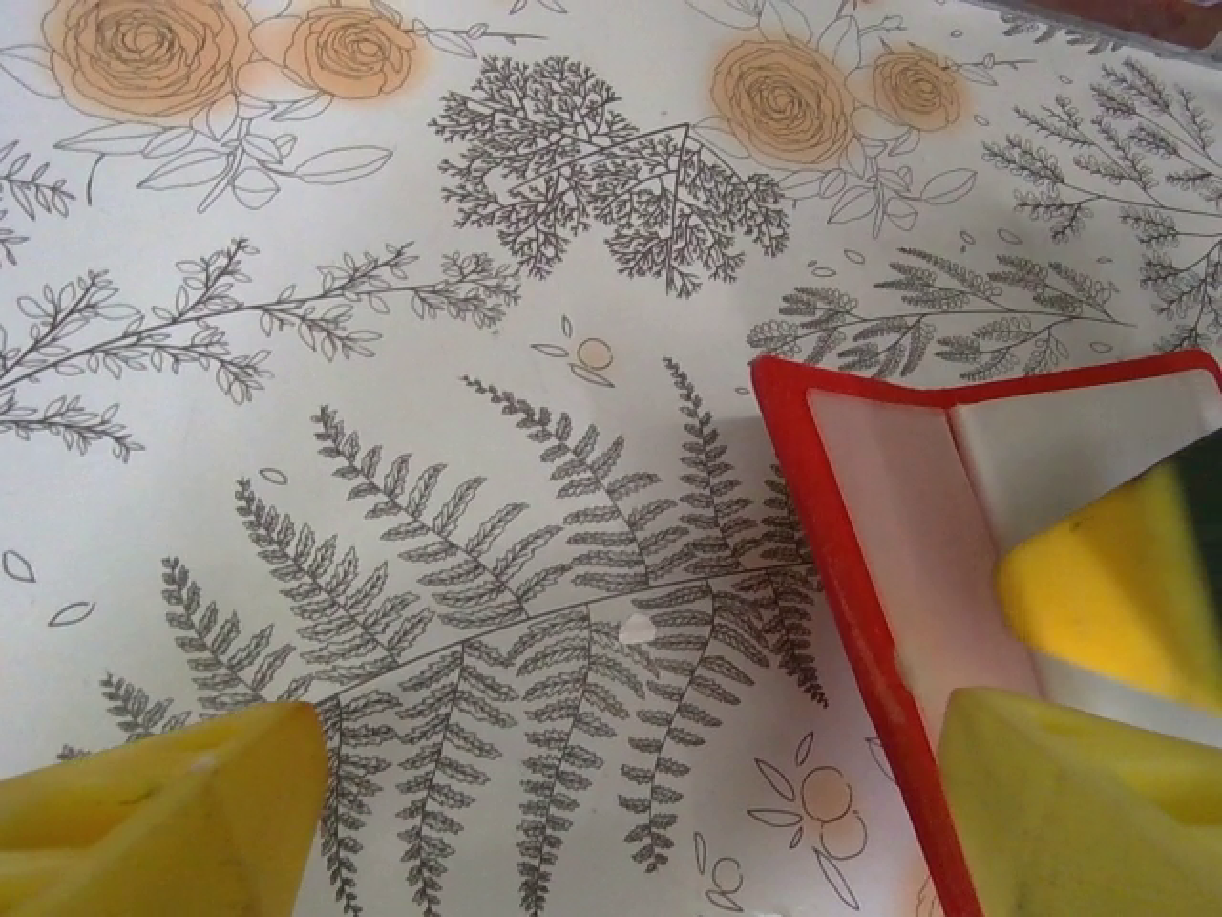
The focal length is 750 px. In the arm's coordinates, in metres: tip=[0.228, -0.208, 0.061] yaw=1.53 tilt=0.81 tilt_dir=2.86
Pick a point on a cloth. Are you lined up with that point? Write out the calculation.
Cloth: pixel (382, 287)
Spot straight below the gripper: (568, 725)
Gap right in the image ~ -0.041 m
Gap up in the image ~ 0.086 m
Image right, in the arm's axes = (cos(yaw), sin(yaw)) = (cos(1.53), sin(1.53)) = (0.041, 0.999)
Image up, in the arm's axes = (-sin(yaw), cos(yaw)) = (-0.999, 0.041)
Move = gap right * image right + gap up * image up = -0.041 * (0.041, 0.999) + 0.086 * (-0.999, 0.041) = (-0.088, -0.037) m
New position = tip + move = (0.228, -0.208) + (-0.088, -0.037) = (0.140, -0.245) m
Distance to move = sqrt((-0.088)**2 + (-0.037)**2) = 0.095 m
Lined up (within 0.02 m)? 0.095 >= 0.02, so no
